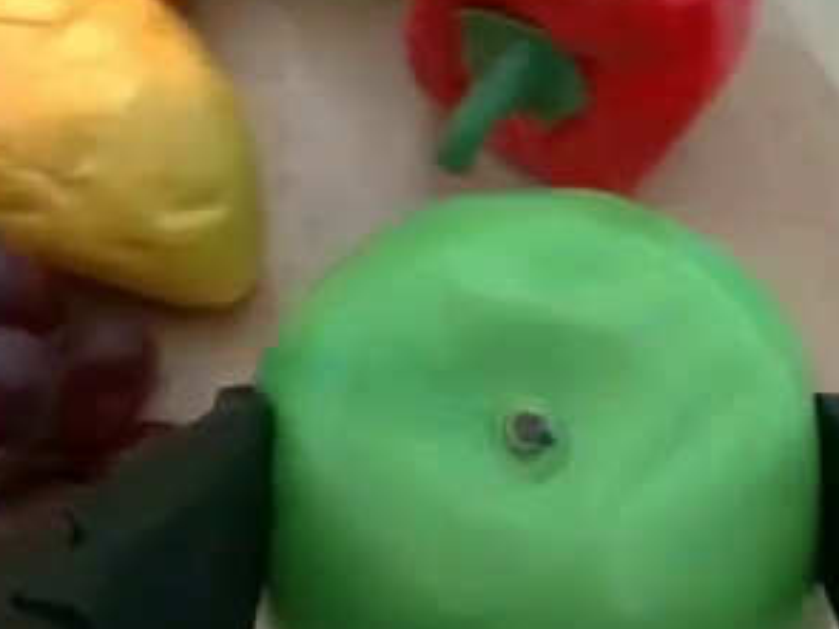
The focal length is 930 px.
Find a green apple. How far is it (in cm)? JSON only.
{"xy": [530, 499], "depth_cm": 8.8}
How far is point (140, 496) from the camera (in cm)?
7.6
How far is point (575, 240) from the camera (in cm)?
10.1
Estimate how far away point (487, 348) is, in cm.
9.5
